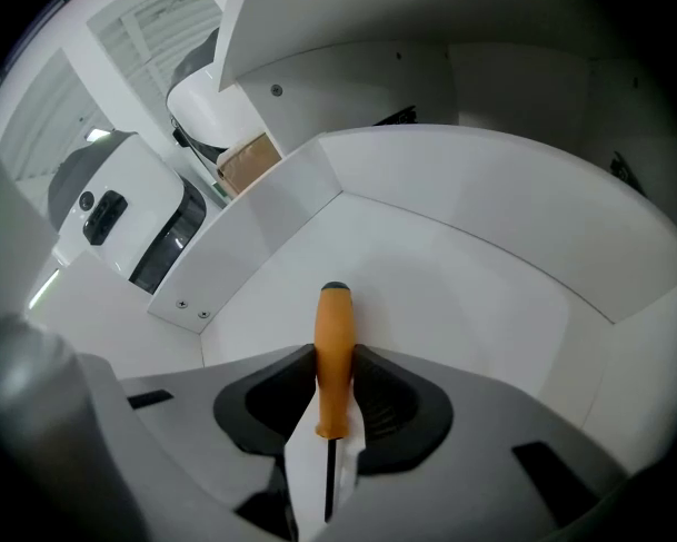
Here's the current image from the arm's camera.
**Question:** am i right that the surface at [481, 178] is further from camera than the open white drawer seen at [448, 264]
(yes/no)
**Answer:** no

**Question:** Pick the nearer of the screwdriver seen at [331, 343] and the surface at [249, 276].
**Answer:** the screwdriver seen at [331, 343]

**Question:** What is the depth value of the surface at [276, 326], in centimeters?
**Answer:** 14.9 cm

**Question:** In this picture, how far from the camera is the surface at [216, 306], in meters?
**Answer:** 0.186 m

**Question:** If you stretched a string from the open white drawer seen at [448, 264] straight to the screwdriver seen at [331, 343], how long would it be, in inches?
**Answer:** 4.0 in

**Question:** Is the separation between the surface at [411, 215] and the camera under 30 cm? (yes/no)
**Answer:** yes

